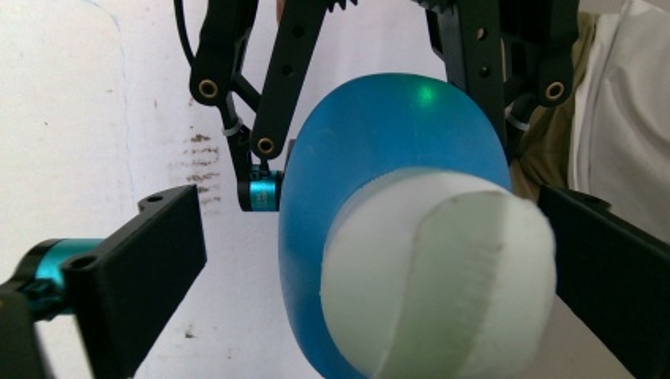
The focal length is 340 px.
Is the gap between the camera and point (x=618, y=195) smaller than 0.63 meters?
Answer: Yes.
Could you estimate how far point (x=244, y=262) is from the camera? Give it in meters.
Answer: Approximately 0.312 meters.
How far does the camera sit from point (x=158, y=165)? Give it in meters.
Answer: Approximately 0.300 meters.
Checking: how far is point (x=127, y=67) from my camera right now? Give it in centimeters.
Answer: Approximately 29.1 centimeters.
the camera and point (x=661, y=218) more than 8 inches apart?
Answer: Yes.
